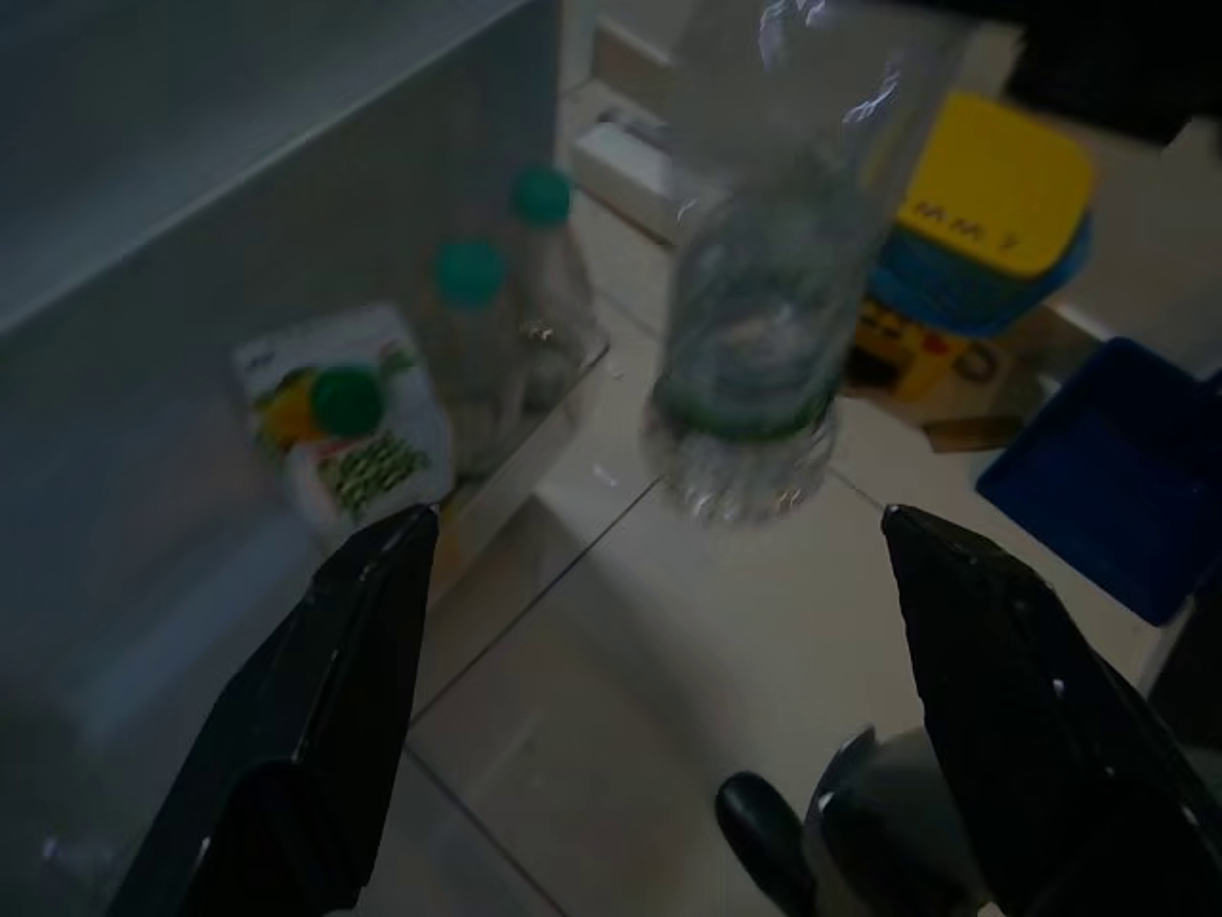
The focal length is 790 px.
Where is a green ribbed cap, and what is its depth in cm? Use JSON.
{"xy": [541, 190], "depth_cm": 36.1}
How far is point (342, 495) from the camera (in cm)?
31.1
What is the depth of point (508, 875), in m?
0.692
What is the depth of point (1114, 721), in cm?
7.0
